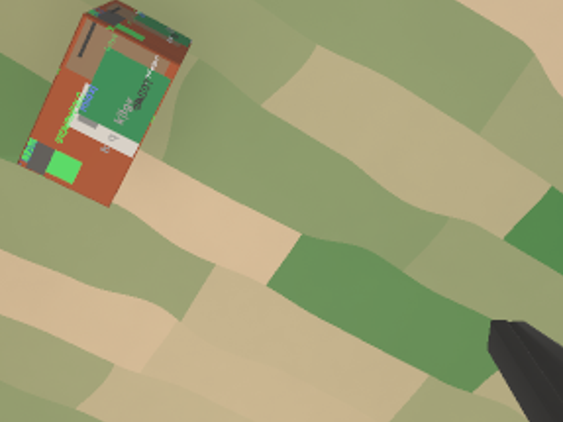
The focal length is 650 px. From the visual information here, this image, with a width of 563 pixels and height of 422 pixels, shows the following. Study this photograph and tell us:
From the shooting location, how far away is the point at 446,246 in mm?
389

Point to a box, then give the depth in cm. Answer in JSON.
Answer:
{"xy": [104, 101], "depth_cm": 26.7}

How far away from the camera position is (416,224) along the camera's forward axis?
38.2 centimetres

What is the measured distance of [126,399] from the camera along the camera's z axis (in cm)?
41.7

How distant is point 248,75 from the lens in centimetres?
34.3

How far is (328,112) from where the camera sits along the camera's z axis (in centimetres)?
35.3

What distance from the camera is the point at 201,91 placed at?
1.130 ft

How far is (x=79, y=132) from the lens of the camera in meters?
0.272

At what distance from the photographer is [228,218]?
374 millimetres
